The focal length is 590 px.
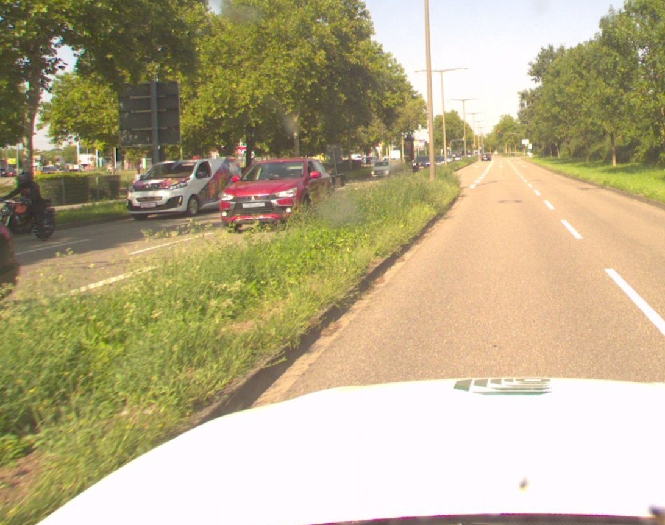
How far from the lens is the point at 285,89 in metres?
38.5

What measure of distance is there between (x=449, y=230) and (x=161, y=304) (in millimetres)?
8110

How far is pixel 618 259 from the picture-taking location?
796 centimetres

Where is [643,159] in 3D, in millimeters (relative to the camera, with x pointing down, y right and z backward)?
(-7027, 22714, -39202)

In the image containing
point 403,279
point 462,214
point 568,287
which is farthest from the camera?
point 462,214

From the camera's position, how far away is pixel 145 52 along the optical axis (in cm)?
2057

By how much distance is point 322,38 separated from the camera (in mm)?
37955

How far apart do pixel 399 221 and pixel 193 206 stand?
11500 millimetres

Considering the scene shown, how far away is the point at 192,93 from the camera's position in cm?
4306

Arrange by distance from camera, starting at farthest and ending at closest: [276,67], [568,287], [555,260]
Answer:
1. [276,67]
2. [555,260]
3. [568,287]

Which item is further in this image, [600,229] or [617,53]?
[617,53]

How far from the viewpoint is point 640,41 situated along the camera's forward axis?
24.8 meters

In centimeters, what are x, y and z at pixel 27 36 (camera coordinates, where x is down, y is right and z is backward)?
(-601, -777, -1752)

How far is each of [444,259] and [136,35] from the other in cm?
1449

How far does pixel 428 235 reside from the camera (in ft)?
37.9

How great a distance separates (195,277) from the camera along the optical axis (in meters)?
5.61

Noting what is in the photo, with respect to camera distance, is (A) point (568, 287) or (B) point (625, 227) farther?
(B) point (625, 227)

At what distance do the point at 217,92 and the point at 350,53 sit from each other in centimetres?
882

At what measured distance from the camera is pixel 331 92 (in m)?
46.7

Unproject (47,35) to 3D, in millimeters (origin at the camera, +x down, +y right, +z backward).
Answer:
(-7161, -8625, -20710)

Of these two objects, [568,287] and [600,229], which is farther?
[600,229]

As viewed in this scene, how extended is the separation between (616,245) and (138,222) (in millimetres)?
15505

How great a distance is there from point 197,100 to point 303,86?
10647mm
